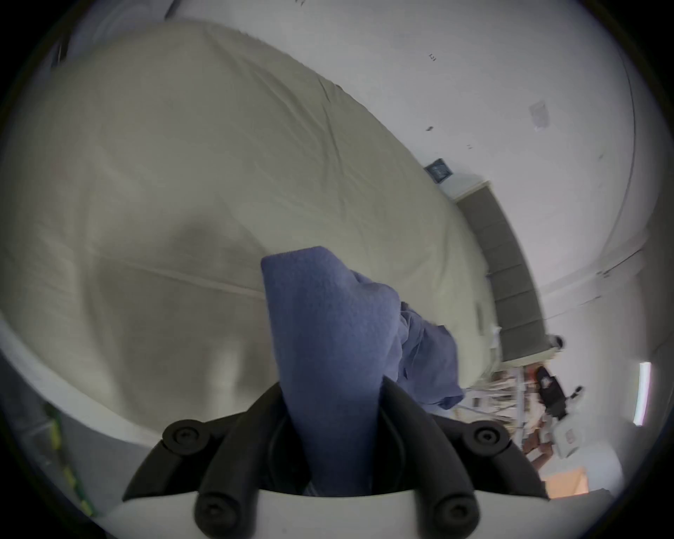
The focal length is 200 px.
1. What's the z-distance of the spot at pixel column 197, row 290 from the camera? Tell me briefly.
Roughly 164 mm from the viewpoint.
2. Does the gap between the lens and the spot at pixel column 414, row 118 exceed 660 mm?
yes
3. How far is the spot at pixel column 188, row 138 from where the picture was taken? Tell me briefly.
Estimated at 196 mm.
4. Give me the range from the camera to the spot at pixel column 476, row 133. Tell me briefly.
809 mm or so.
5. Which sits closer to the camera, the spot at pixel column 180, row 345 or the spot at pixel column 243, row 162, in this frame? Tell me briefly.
That's the spot at pixel column 180, row 345.
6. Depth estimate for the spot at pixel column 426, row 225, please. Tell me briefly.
It's about 511 mm away.
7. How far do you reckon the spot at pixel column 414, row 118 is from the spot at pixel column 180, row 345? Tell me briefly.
About 1268 mm, straight-line.
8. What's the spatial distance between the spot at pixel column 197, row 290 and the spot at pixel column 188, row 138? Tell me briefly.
About 232 mm.
